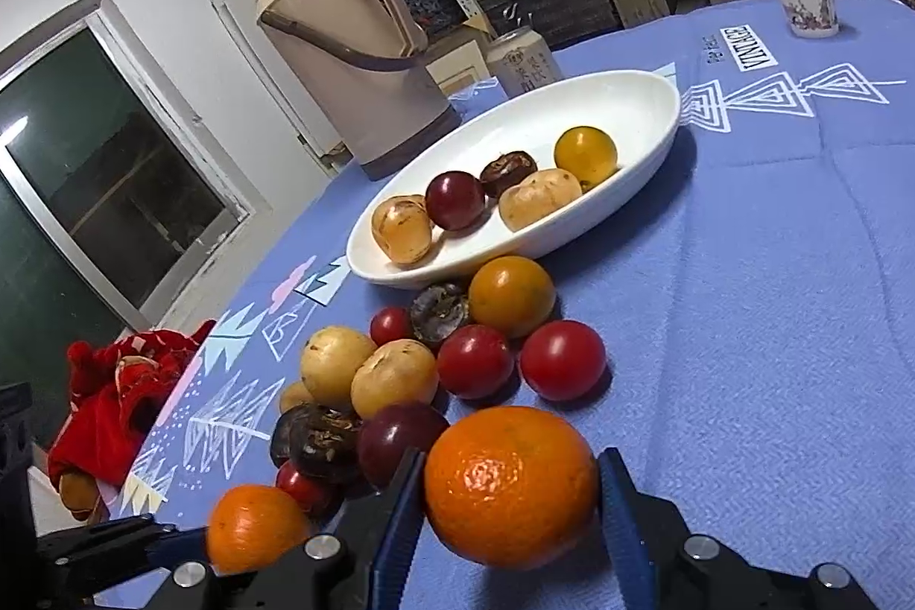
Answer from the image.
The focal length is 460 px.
(1) Counting pixel columns from the left edge, does the red cloth seen at column 121, row 383 come before the middle column? Format: JSON
Solution: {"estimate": "yes"}
(2) If I poke the red cloth seen at column 121, row 383 on its left side, will it slide toward the centre of the photo? Format: JSON
Solution: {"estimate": "yes"}
